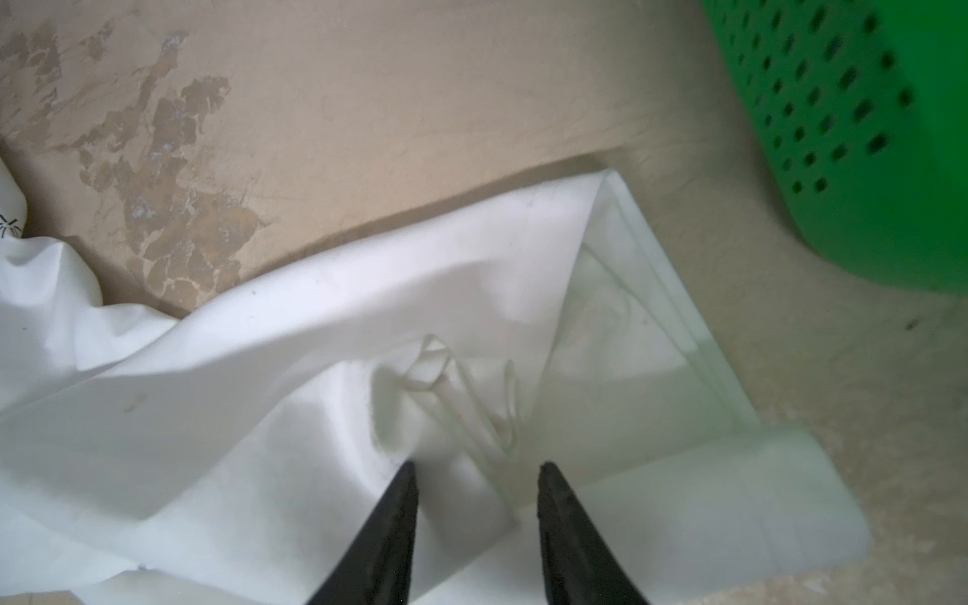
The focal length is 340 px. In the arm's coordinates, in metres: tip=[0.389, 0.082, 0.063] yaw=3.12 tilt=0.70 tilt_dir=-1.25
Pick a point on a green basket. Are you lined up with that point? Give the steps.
Green basket: pixel (852, 74)
Going straight down, the gripper lands at: (505, 453)
Gap right in the image ≈ 0.090 m
Gap up in the image ≈ 0.092 m
Image right, in the arm's axes = (cos(yaw), sin(yaw)) = (cos(3.12), sin(3.12)) = (-1.000, 0.022)
Image up, in the arm's axes = (-sin(yaw), cos(yaw)) = (-0.022, -1.000)
Move = gap right · image right + gap up · image up = 0.090 · (-1.000, 0.022) + 0.092 · (-0.022, -1.000) = (-0.092, -0.090) m
Goal = tip + move = (0.389, 0.082) + (-0.092, -0.090) = (0.297, -0.008) m
Length of the move = √((-0.092)² + (-0.090)²) = 0.129 m
Lined up (within 0.02 m)? 0.129 ≥ 0.02, so no
